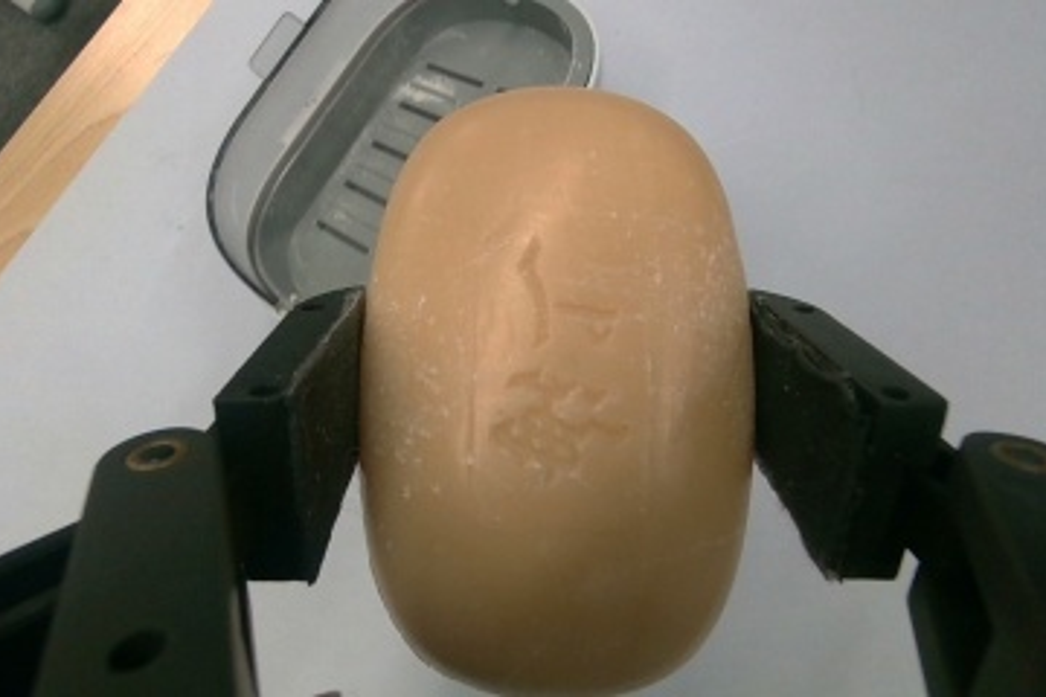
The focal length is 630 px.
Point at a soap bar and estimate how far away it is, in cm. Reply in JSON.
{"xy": [559, 402], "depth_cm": 8.1}
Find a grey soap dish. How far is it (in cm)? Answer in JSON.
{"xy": [390, 62], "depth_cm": 20.7}
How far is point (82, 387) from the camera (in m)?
0.24
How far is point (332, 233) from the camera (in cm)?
20.1
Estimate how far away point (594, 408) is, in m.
0.08
